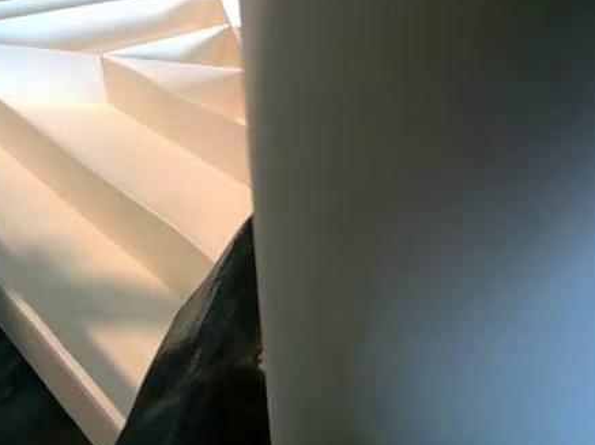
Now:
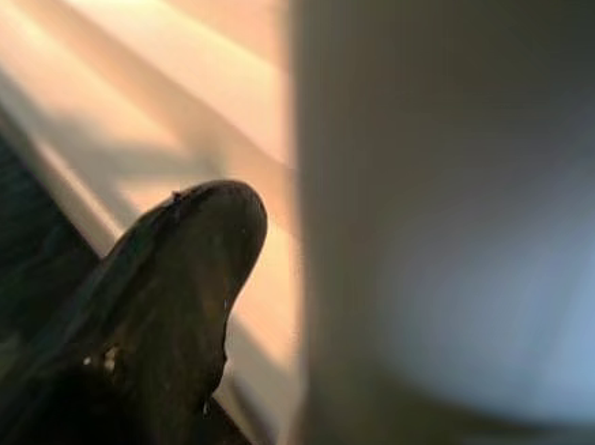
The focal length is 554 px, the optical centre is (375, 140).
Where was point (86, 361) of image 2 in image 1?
out of view
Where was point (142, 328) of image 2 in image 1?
on the gripper
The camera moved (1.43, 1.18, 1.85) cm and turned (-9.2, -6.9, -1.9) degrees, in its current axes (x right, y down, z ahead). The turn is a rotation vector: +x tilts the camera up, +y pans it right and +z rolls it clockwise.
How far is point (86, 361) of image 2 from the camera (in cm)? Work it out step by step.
In image 1: out of view, so can't triangulate
Depth ≈ 5.5 cm
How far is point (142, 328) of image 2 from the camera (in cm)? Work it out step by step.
In image 1: it moves with the camera, so can't triangulate
Depth ≈ 6.1 cm
